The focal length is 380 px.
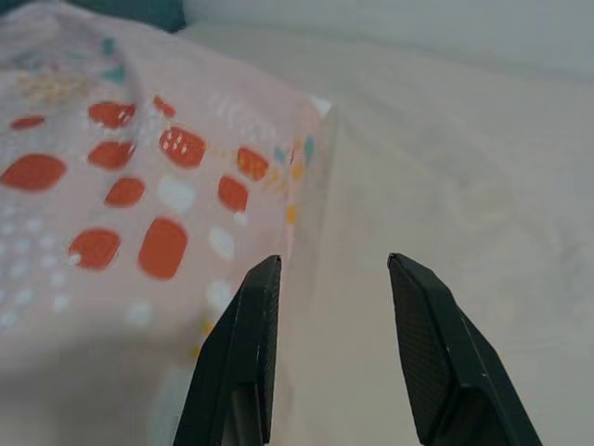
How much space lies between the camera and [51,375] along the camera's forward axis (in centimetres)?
15.8

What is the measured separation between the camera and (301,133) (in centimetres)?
43.1

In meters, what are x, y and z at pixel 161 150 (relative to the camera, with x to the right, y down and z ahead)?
(-0.094, -0.047, 0.262)

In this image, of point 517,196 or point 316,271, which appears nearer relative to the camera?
point 316,271

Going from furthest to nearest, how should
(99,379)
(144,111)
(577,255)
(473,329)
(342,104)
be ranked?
(342,104)
(577,255)
(144,111)
(99,379)
(473,329)

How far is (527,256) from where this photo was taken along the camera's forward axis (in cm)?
42.0

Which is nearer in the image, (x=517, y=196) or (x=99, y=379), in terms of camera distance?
(x=99, y=379)

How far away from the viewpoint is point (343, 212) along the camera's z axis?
1.473ft

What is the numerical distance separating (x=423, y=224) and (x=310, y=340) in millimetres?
207

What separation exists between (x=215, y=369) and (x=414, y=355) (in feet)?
0.152

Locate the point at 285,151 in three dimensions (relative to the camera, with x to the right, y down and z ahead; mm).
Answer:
(-11, -64, 367)

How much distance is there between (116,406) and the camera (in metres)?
0.164

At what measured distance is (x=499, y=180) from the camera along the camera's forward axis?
1.682 ft

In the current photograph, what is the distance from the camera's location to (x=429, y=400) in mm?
78

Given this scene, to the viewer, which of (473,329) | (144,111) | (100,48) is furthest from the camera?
(100,48)

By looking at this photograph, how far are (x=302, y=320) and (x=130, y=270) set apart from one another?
183 millimetres

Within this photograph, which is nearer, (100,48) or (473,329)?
(473,329)

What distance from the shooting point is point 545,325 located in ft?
1.180

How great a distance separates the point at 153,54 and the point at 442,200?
0.368 metres

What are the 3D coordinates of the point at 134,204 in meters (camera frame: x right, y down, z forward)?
(-0.095, -0.008, 0.219)

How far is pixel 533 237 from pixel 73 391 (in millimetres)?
471

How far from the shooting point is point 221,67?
1.329 feet

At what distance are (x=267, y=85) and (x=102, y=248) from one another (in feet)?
0.963
